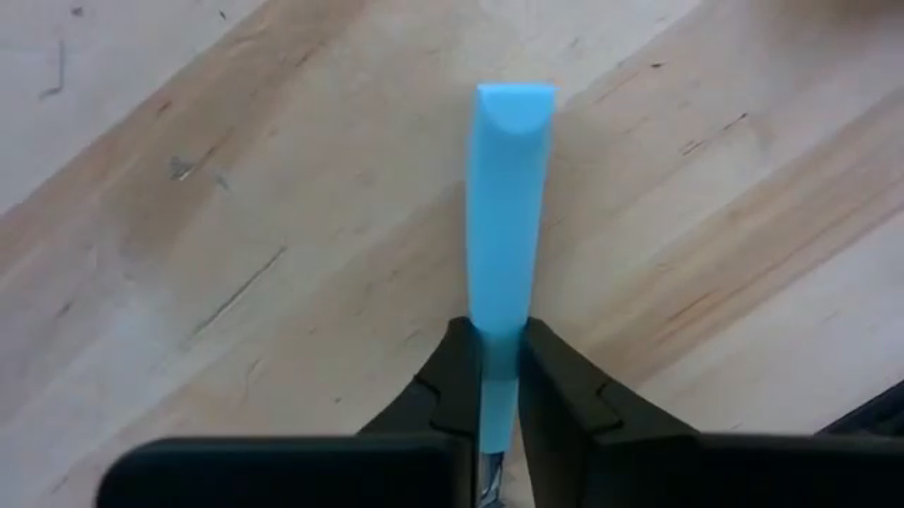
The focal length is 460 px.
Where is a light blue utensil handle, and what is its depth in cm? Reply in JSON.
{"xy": [513, 106], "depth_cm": 7.5}
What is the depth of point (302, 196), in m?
0.087
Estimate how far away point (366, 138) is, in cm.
8.4
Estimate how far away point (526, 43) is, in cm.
8.2
